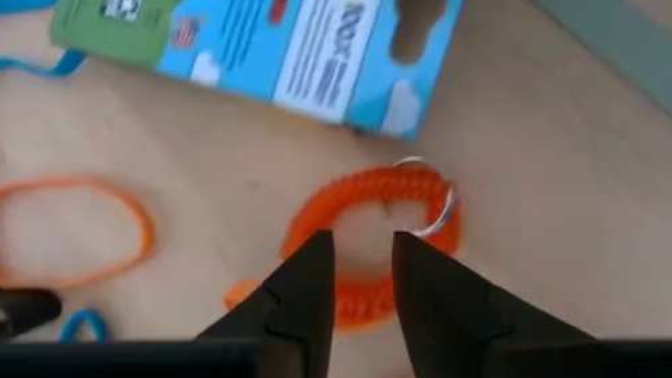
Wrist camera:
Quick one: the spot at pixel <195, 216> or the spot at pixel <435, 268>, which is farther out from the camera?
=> The spot at pixel <195, 216>.
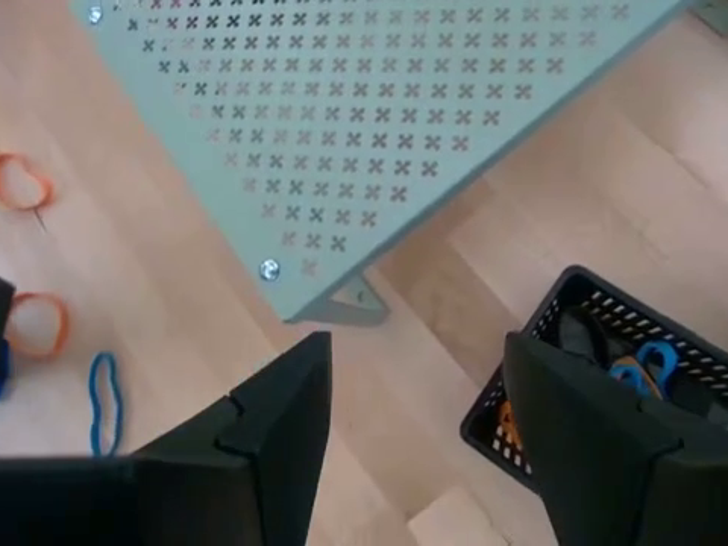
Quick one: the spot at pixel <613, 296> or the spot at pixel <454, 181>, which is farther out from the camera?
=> The spot at pixel <613, 296>.
